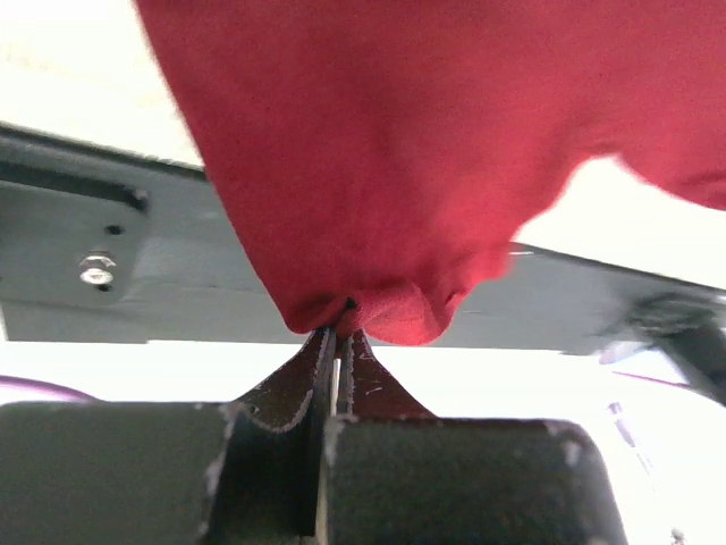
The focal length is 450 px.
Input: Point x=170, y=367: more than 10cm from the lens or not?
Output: yes
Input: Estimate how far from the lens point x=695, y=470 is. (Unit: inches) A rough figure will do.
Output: around 26in
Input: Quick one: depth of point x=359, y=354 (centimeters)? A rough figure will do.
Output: around 11cm
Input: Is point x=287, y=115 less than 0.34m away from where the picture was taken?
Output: yes
